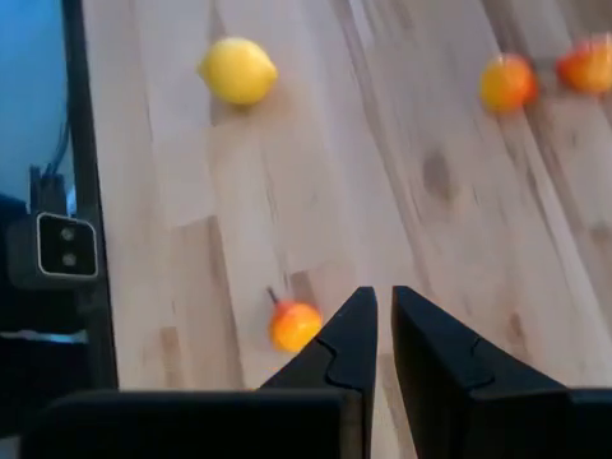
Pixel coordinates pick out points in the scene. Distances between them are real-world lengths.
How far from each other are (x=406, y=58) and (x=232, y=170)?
14.7cm

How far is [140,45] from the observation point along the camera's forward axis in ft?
1.184

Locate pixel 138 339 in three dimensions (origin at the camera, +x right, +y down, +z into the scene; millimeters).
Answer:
(-117, 78, 304)

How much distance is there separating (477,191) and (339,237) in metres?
0.092

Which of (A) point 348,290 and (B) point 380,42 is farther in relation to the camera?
(B) point 380,42

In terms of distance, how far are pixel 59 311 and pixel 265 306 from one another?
0.563 feet

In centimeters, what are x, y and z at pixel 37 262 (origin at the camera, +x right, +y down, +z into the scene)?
(-16.7, 2.0, 27.7)

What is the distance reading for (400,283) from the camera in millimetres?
254

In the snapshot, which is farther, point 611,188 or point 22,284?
point 22,284

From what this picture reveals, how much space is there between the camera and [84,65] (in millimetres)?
375

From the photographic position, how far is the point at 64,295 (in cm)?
32.1

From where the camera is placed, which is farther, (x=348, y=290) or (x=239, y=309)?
(x=239, y=309)

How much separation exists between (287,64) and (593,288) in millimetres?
254

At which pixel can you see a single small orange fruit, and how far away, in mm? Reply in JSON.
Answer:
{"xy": [295, 324], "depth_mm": 248}

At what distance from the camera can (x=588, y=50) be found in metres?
0.221

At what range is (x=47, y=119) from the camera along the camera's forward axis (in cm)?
37.2

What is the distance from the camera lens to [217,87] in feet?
0.962

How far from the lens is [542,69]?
252mm
